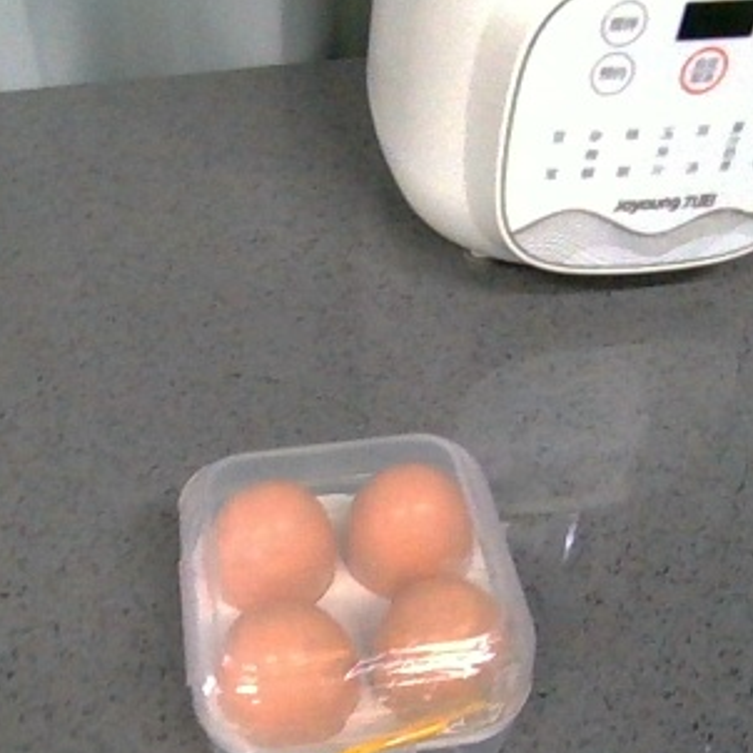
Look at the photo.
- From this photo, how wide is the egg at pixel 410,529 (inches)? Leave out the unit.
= 1.5
